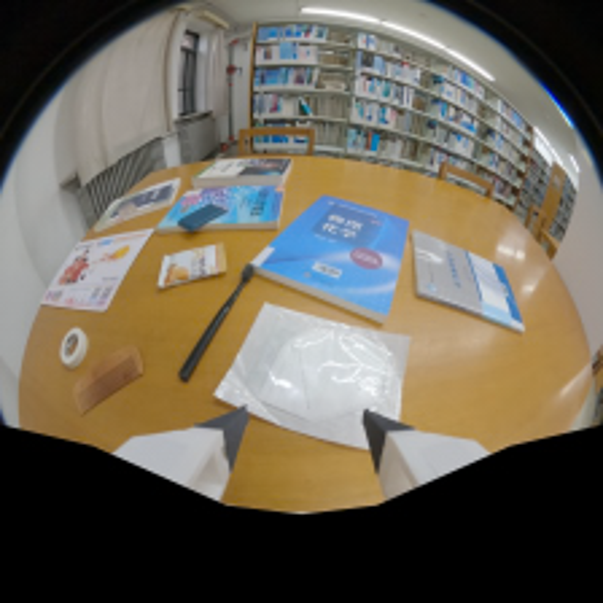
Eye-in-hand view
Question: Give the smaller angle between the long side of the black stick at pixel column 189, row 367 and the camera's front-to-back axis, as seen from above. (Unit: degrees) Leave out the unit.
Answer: 15

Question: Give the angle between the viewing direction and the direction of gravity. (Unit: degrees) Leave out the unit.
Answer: 40

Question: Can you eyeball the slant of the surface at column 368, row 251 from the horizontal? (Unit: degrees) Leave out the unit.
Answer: 2

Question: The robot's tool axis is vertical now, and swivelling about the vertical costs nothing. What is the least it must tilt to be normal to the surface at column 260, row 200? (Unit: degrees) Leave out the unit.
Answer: 1

